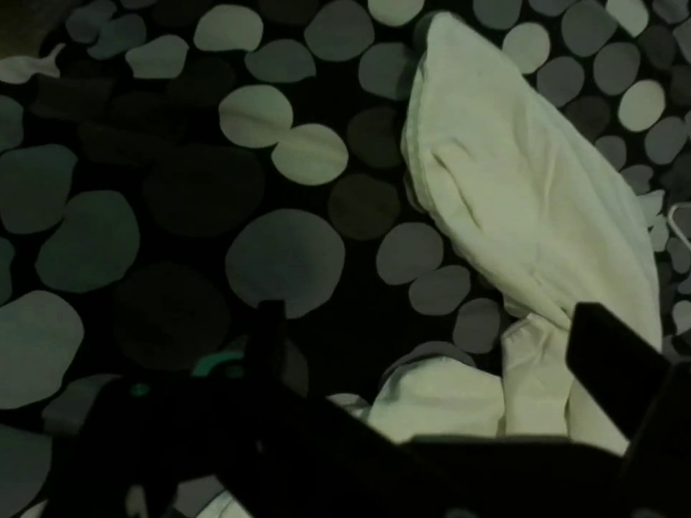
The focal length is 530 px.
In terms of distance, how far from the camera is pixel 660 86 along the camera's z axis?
465mm

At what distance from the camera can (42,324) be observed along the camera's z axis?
353 millimetres

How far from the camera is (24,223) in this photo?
38.8 cm

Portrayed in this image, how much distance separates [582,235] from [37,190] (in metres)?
0.427

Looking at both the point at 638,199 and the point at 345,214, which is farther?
the point at 638,199

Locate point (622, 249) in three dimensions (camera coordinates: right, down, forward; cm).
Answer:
(22.0, -0.8, 43.0)

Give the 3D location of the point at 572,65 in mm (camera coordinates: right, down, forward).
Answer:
(183, -157, 435)

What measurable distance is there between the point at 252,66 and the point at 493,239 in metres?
0.226

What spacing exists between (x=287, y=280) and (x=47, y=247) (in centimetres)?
17.6

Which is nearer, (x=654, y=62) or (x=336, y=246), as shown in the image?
(x=336, y=246)

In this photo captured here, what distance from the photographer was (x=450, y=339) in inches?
17.57

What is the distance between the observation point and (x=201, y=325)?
36.5cm

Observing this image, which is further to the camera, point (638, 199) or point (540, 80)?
point (638, 199)

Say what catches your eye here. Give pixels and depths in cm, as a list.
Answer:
- spotted cover (286, 259): 37.9 cm

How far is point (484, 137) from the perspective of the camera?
1.334ft

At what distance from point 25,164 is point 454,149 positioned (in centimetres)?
33.3

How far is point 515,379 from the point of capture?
1.419ft

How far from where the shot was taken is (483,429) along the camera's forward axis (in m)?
0.427
